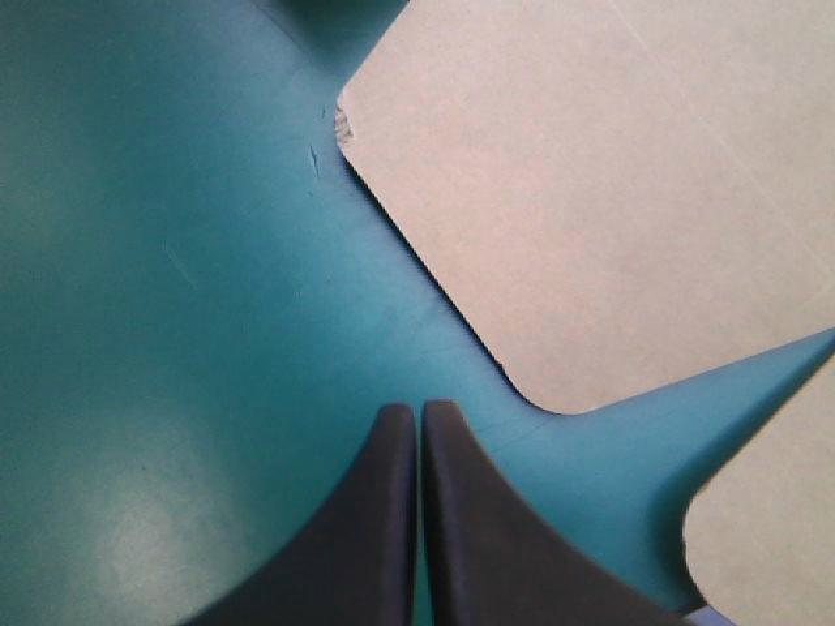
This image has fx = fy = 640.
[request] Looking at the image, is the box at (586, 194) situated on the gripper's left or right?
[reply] Right
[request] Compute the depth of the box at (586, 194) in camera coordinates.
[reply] 208 mm
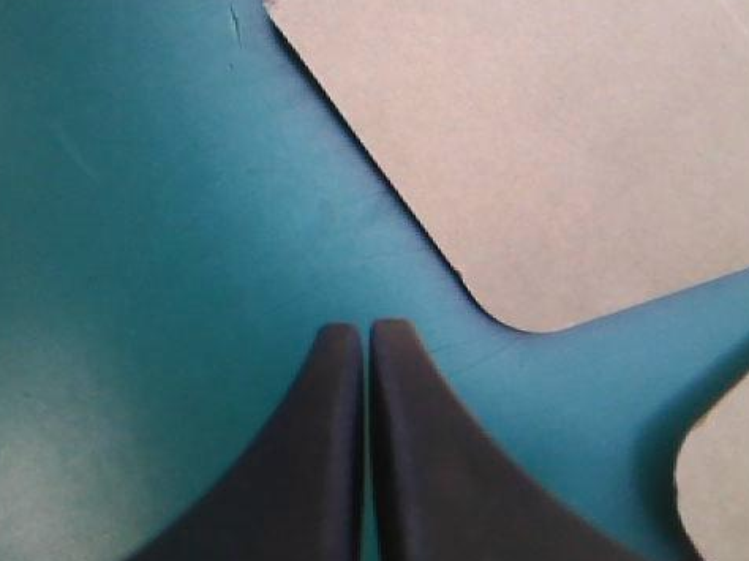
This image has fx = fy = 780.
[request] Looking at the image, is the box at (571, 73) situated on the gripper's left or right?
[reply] Right
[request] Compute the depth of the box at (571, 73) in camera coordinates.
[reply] 209 mm
